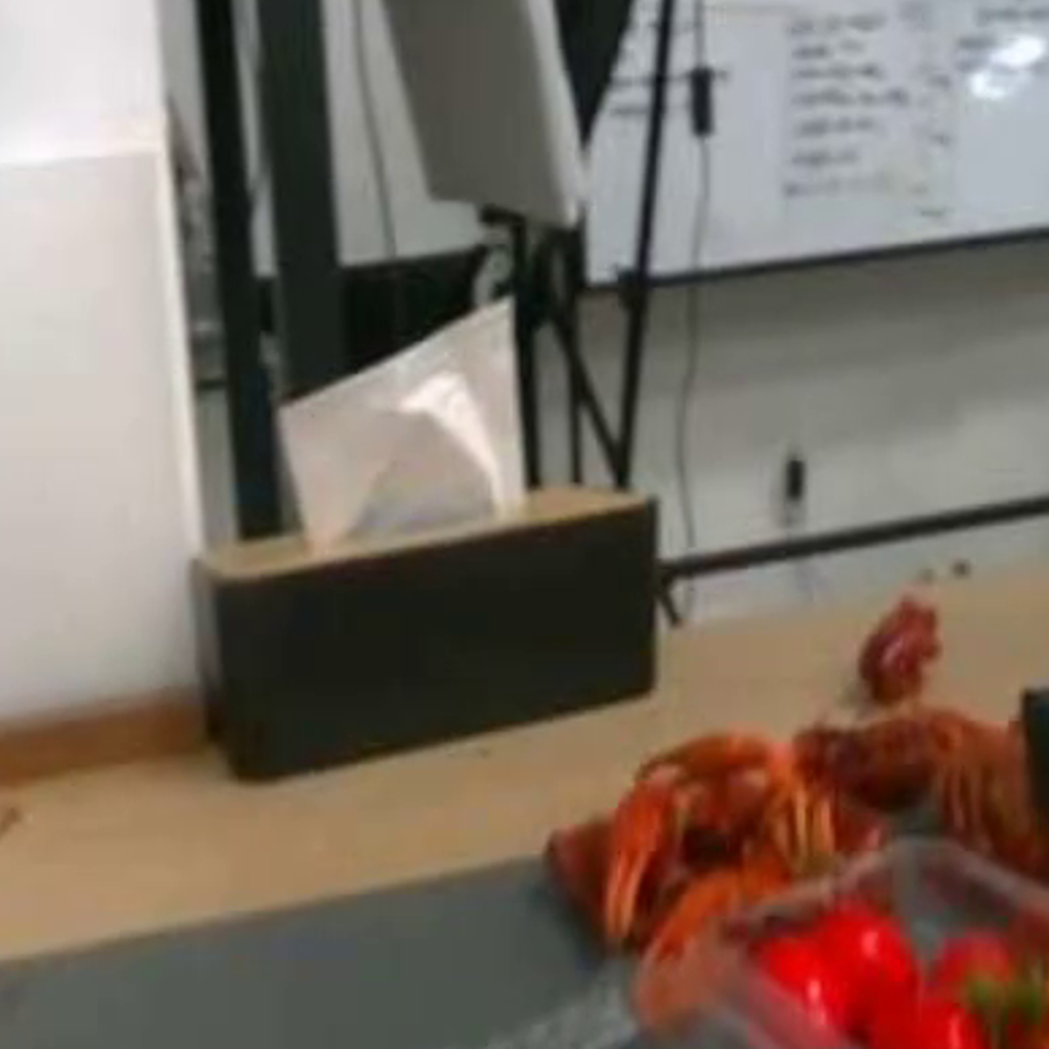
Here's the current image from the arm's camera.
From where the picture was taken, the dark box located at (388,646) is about 0.63 meters away.
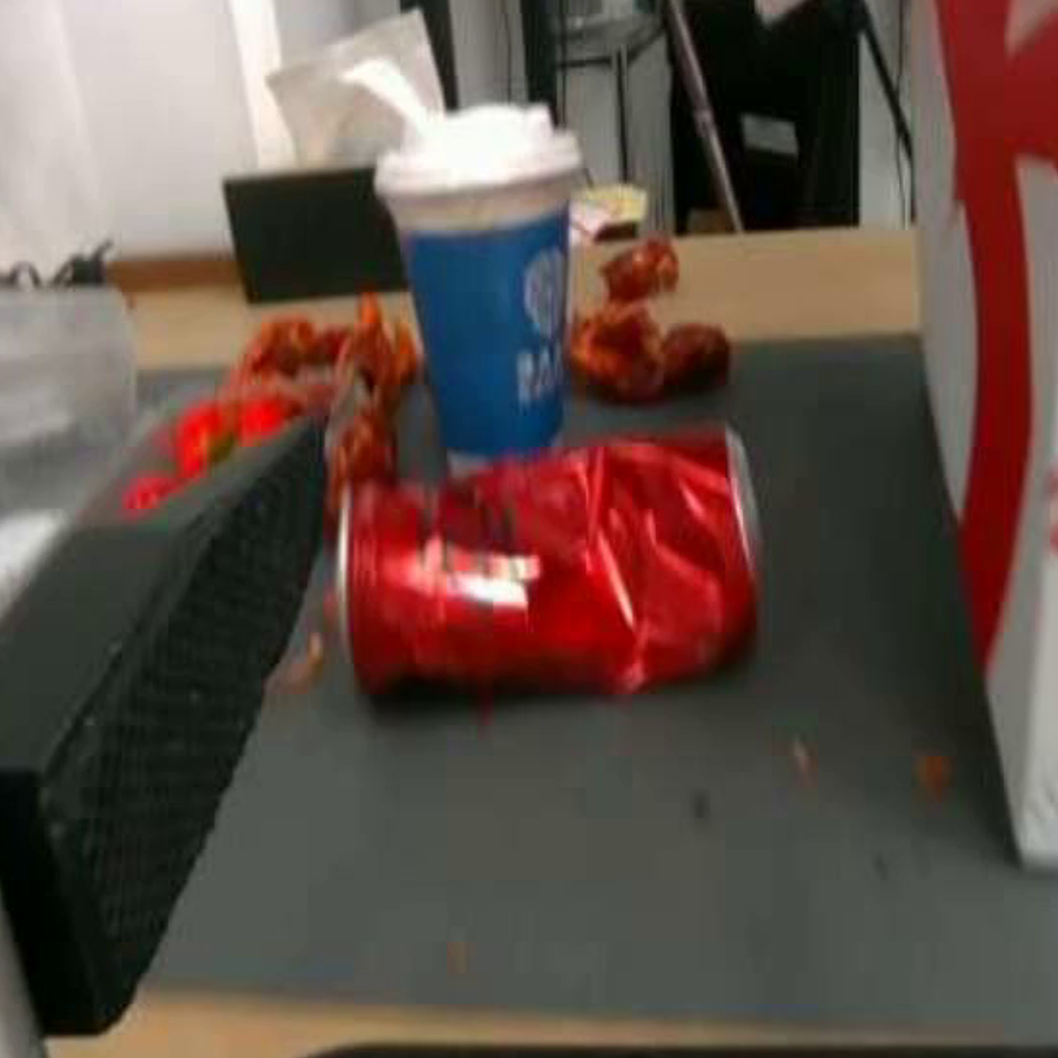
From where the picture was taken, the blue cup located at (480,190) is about 0.38 meters away.
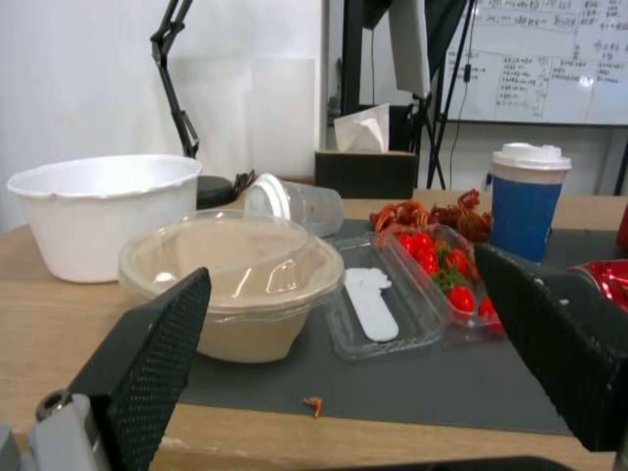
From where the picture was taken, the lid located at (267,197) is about 0.41 meters away.
